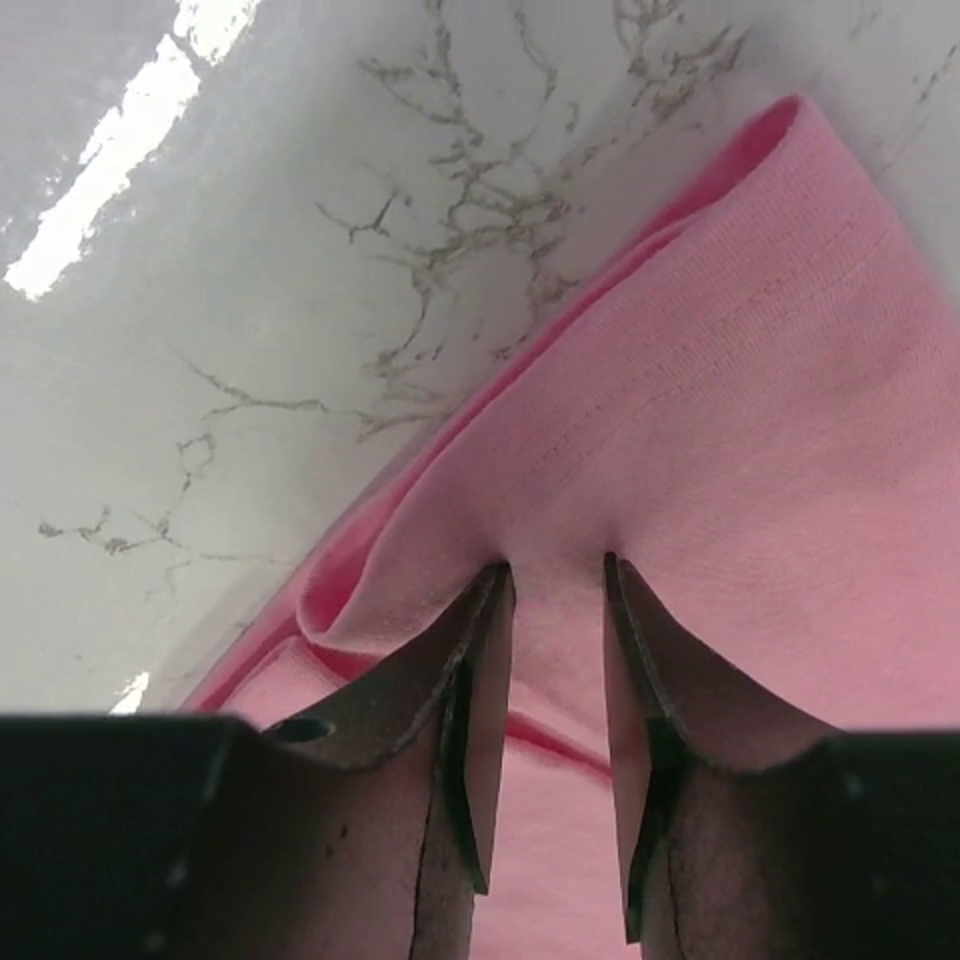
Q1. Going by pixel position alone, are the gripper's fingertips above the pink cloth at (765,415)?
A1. No.

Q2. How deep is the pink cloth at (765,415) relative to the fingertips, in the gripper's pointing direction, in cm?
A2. 1.5 cm from the fingertips.

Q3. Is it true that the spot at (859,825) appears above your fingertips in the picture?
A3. No.

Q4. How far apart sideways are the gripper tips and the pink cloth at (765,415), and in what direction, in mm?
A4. My estimate is 37 mm to the right.

